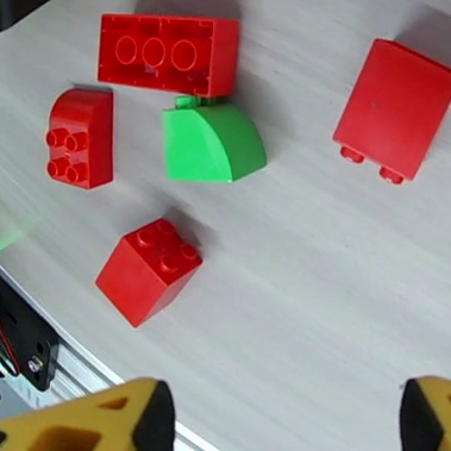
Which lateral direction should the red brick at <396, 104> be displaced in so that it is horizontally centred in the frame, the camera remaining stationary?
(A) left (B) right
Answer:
(A)
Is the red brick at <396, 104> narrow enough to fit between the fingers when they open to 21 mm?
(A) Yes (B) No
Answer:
(B)
